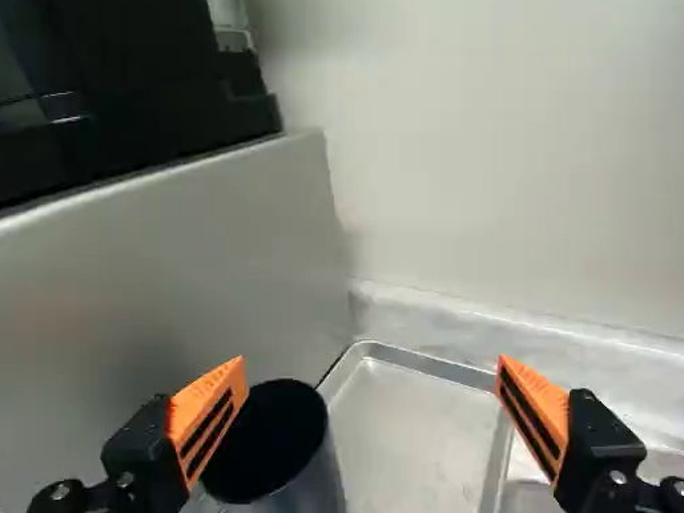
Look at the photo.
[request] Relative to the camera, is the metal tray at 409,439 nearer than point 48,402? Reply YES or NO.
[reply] NO
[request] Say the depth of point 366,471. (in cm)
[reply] 32.4 cm
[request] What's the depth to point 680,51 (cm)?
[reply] 23.4 cm
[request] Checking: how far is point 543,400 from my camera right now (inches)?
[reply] 4.8 in
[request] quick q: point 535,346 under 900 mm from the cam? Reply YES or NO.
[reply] YES
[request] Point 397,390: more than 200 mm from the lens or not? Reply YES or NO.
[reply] YES
